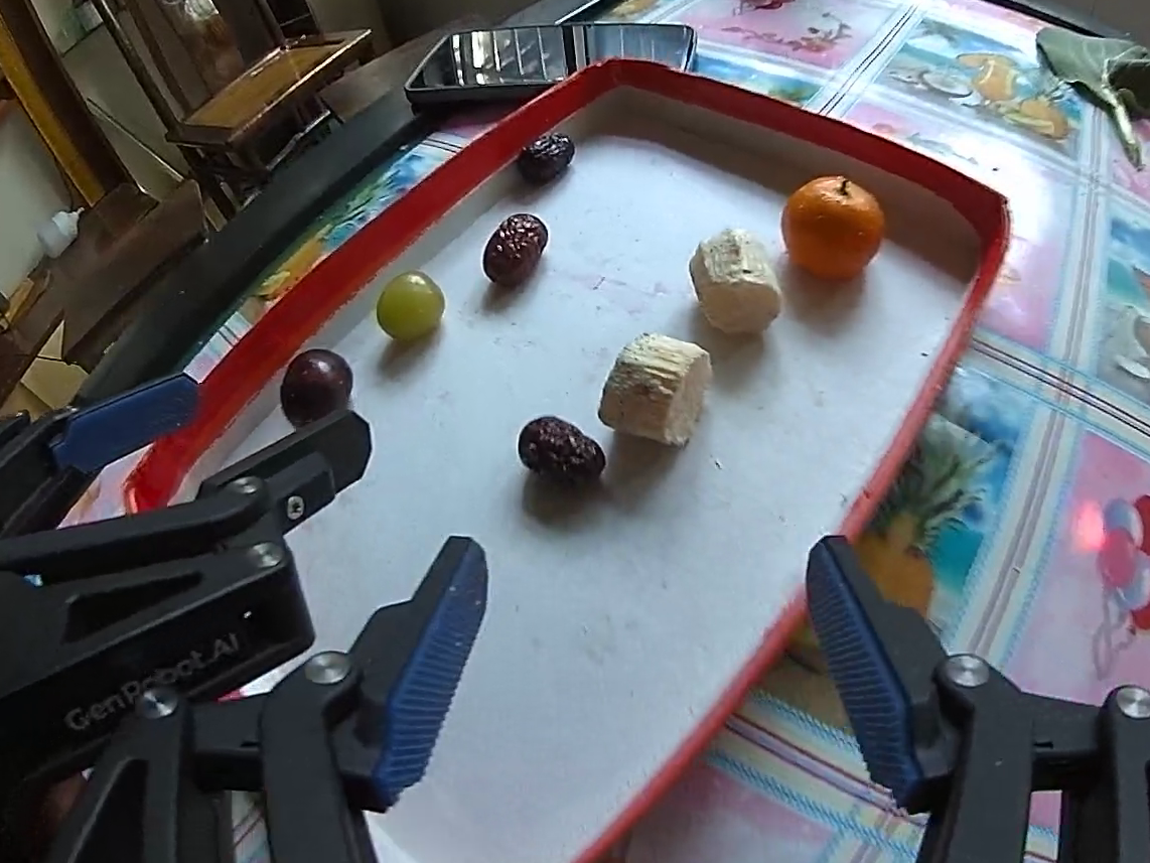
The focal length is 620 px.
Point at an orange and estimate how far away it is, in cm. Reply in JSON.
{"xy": [832, 222], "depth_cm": 19.5}
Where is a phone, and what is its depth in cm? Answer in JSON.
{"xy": [513, 62], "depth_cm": 31.8}
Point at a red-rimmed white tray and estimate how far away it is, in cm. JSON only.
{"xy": [641, 599], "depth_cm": 16.4}
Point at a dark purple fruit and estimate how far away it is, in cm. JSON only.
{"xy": [317, 386], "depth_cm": 19.3}
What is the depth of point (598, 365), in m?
0.21
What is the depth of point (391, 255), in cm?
23.7
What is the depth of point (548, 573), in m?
0.17
